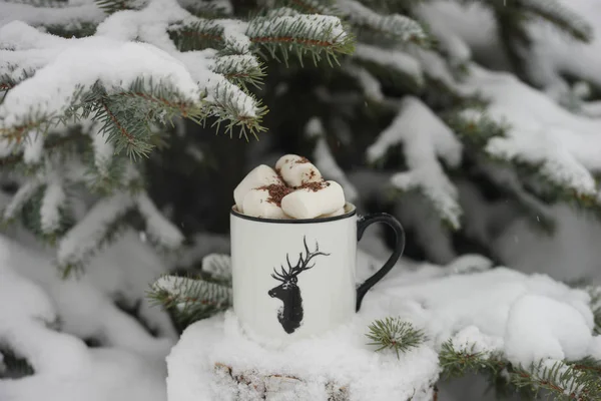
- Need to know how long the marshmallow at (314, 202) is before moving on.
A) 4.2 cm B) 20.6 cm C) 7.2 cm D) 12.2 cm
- A) 4.2 cm
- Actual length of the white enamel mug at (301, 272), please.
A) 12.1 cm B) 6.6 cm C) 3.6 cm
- A) 12.1 cm
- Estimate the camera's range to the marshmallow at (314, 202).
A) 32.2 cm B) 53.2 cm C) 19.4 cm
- B) 53.2 cm
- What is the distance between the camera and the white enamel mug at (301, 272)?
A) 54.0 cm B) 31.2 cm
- A) 54.0 cm
